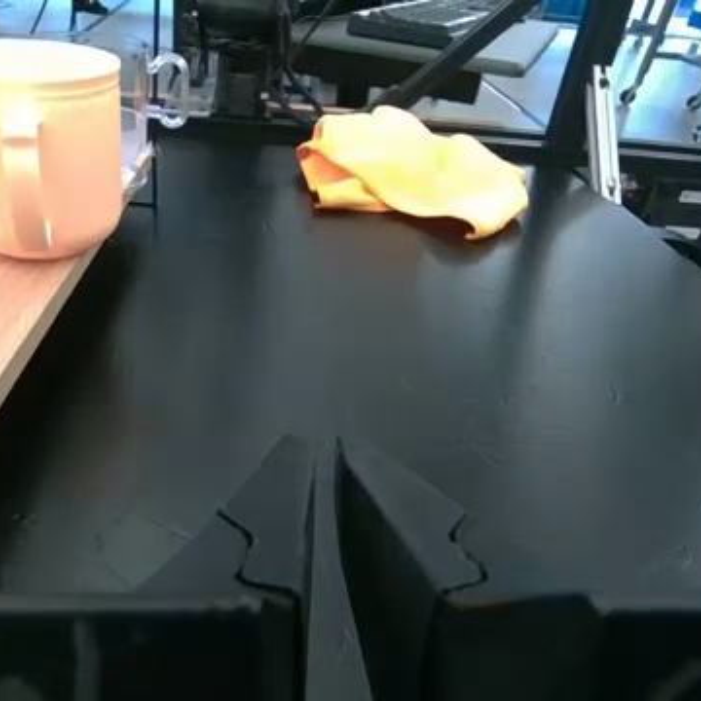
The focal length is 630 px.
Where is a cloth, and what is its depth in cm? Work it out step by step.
Position in the image: (380, 166)
Endpoints: (303, 145), (525, 193)
Span in pixels = sqrt((525 - 303)^2 + (193 - 145)^2) = 227 px
Actual span: about 20.2 cm
Distance = focal length * actual span / span in pixels = 630 * 20.2 / 227 = 56.1 cm
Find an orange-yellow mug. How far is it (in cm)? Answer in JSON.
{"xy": [24, 90], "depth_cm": 25.6}
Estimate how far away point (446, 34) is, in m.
0.893
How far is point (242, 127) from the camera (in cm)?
68.9
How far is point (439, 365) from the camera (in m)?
0.356
